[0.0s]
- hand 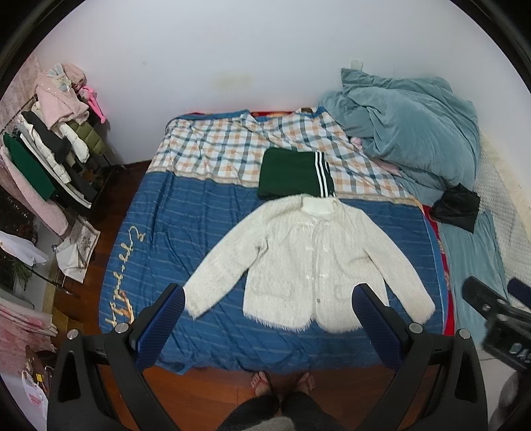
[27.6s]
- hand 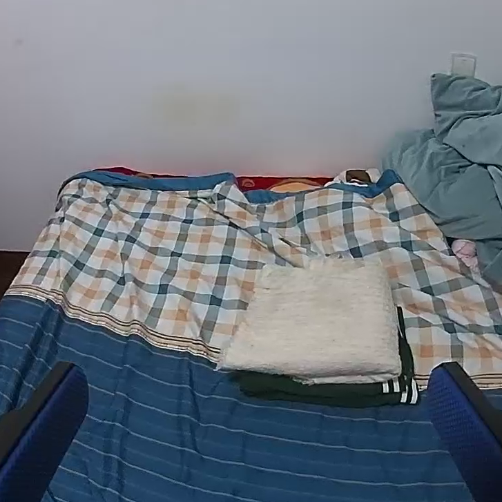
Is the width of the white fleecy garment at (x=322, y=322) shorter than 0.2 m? No.
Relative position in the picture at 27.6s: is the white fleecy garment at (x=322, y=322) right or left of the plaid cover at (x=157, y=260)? Right.
